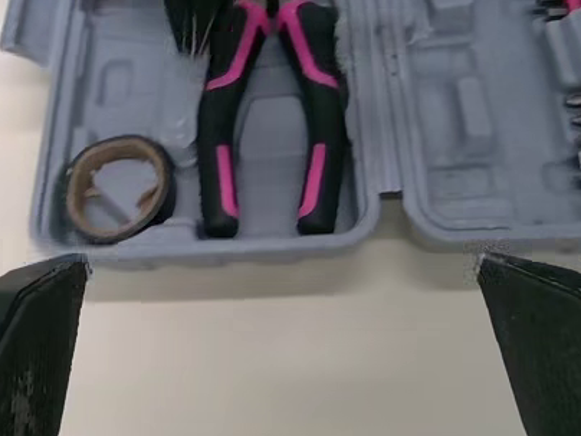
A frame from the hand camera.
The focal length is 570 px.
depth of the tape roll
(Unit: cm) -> 20.0cm
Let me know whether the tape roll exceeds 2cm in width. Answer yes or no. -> yes
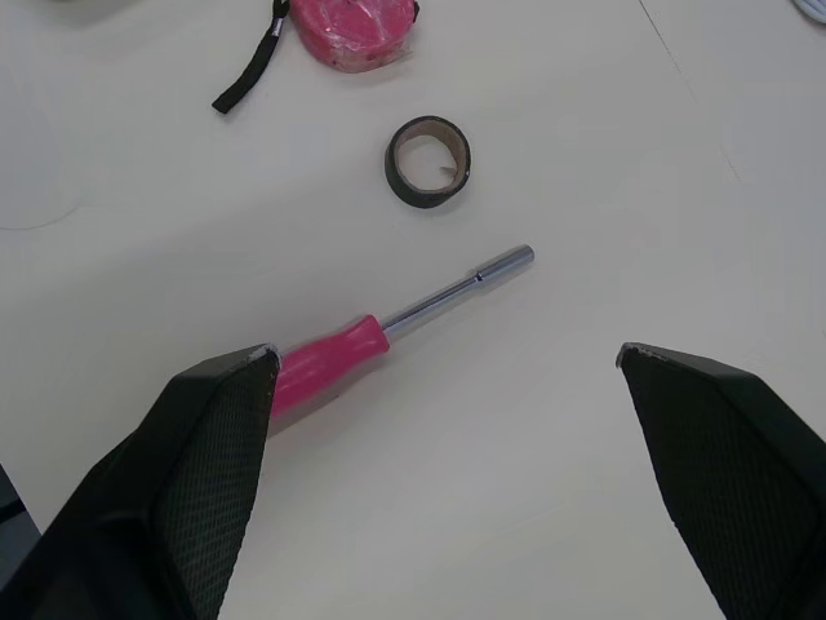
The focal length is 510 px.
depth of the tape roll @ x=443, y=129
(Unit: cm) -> 24.3cm
